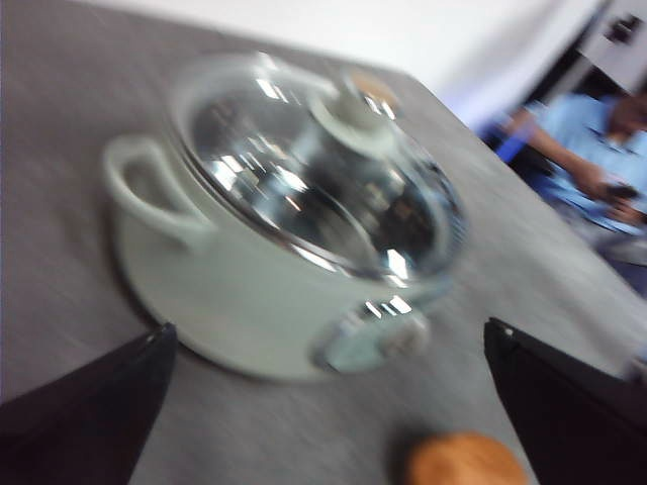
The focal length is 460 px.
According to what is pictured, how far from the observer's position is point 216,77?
0.338 metres

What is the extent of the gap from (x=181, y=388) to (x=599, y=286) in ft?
2.339

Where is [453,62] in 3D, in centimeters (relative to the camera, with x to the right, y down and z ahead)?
(30.5, -45.2, 115.1)

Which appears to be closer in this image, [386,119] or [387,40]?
[386,119]

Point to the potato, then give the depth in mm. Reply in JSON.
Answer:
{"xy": [465, 461], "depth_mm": 319}

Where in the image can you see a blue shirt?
(597, 160)

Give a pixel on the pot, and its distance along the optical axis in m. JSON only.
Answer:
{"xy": [254, 272], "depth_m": 0.252}

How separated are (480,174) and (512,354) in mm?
803

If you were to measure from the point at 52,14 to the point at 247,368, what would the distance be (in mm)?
531

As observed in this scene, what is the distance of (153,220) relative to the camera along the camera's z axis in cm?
23.4

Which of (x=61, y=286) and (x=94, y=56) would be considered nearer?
(x=61, y=286)

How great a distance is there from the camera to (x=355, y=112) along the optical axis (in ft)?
0.969

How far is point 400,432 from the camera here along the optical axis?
0.367 m

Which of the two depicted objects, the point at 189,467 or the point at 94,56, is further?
the point at 94,56

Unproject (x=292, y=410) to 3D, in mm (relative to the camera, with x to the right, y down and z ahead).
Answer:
(-28, 122, 333)

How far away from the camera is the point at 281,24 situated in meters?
0.828

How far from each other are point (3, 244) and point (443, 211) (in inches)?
12.96

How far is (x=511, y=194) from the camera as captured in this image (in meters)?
0.869

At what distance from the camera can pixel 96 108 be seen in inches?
18.48

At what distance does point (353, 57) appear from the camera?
0.973m
